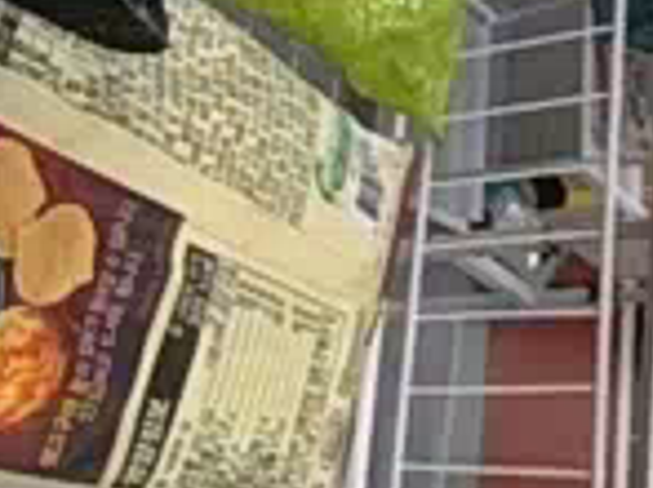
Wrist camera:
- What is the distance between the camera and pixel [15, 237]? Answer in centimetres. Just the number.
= 21.0
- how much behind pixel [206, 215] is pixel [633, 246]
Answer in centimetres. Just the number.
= 94.2
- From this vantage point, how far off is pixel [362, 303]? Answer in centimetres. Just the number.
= 29.6
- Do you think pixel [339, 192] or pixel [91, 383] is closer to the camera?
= pixel [91, 383]
